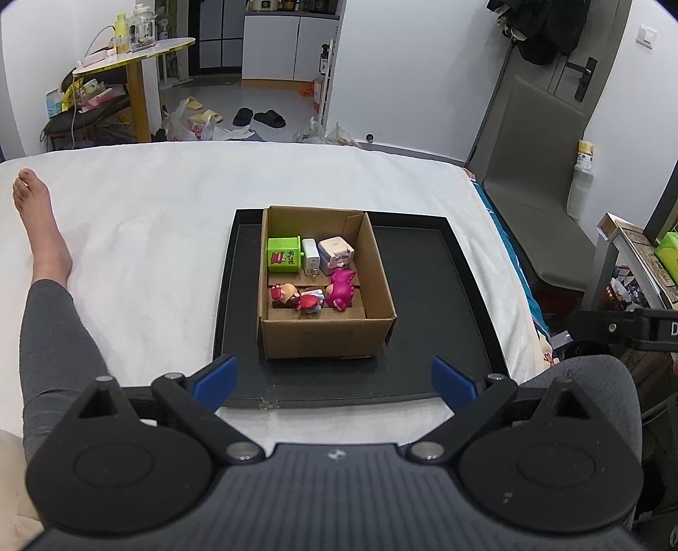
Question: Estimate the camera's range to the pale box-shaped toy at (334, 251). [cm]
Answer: 46.8

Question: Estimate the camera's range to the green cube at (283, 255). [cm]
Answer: 45.3

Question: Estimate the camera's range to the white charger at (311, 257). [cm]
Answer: 46.4

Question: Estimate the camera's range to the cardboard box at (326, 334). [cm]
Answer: 35.0

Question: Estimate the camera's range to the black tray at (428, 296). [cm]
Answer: 50.9

